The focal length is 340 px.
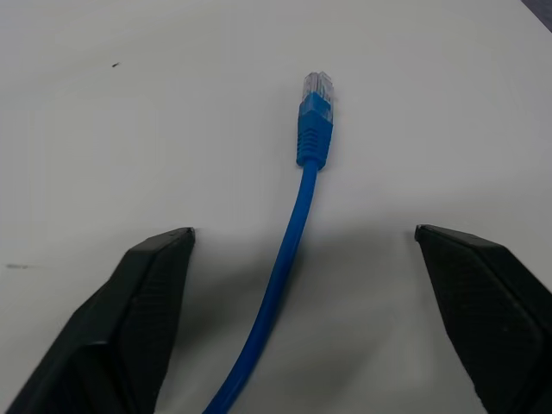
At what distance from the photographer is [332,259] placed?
0.104 meters

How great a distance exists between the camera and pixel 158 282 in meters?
0.074

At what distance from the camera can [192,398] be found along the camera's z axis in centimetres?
8.4

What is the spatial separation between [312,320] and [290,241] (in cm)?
2.3

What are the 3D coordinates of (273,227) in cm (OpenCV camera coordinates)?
(0.1, 0.6, 10.9)

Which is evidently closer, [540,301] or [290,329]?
[540,301]

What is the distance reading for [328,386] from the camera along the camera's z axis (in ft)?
0.289

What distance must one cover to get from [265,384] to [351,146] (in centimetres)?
8.3

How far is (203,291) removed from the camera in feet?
0.320

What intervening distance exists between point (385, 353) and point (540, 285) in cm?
4.3

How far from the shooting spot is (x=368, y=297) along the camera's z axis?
10.0cm

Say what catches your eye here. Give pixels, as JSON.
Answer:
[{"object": "blue cable", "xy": [304, 185]}]

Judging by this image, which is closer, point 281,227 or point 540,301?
point 540,301

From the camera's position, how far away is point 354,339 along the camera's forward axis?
9.4 centimetres

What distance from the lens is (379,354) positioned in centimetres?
9.2

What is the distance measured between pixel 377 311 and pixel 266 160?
61mm

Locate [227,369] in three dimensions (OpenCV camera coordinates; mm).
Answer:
(-11, 42, 88)
